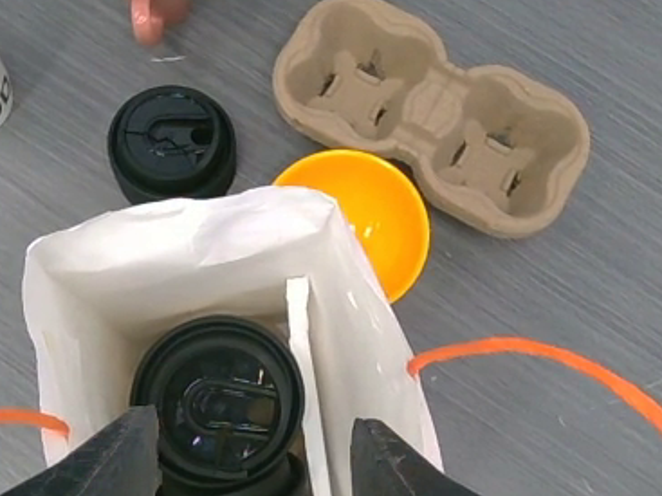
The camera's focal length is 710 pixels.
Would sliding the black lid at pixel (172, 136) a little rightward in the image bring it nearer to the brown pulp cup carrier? yes
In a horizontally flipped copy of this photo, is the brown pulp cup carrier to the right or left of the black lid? left
